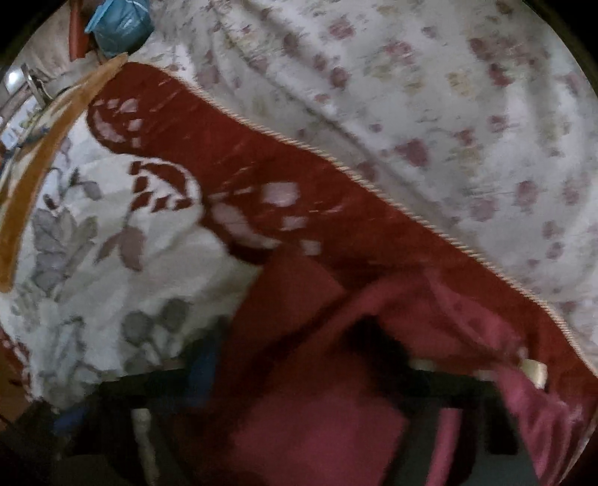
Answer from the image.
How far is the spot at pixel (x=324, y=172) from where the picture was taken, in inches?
Somewhere near 8.0in.
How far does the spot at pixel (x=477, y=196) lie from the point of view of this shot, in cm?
Approximately 14.6cm.
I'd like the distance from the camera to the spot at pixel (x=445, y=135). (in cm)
About 13.8cm from the camera.
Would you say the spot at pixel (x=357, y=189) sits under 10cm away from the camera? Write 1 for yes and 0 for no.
0
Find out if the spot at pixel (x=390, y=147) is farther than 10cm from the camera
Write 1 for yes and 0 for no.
1
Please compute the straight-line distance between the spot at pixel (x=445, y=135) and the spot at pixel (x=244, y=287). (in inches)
Best guess: 7.7in.
